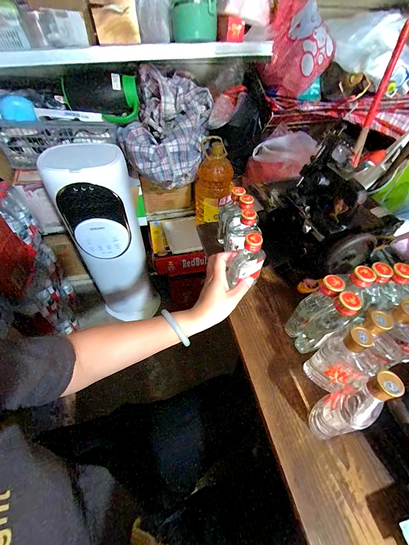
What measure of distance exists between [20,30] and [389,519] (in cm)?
135.0

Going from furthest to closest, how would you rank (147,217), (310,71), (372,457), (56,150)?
(147,217) > (310,71) > (56,150) > (372,457)

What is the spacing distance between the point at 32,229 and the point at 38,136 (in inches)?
13.87

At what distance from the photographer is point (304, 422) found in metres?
0.320

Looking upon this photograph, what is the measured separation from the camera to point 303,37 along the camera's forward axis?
0.805 metres

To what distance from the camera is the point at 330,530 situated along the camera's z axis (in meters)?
0.255

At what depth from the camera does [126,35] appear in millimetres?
763

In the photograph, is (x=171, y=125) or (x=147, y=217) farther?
(x=147, y=217)

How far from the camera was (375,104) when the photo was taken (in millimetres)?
787

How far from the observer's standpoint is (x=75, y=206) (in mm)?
730

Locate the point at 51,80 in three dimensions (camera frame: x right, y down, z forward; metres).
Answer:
(-0.521, -0.651, 0.791)

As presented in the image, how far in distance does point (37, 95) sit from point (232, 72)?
702 millimetres

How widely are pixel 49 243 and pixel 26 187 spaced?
13.18 inches

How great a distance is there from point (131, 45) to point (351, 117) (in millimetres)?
853

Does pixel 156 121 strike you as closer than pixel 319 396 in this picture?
No

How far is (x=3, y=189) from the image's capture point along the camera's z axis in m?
0.865

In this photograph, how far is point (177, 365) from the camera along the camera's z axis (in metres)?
0.620

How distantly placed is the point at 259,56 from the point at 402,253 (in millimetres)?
836

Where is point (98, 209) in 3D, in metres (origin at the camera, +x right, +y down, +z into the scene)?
(-0.344, -0.204, 0.755)

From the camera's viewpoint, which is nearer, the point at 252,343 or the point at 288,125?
the point at 252,343

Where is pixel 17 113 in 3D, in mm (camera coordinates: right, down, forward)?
(-639, -543, 798)

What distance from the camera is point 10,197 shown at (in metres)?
0.875

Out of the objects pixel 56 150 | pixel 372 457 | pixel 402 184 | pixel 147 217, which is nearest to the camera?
pixel 372 457
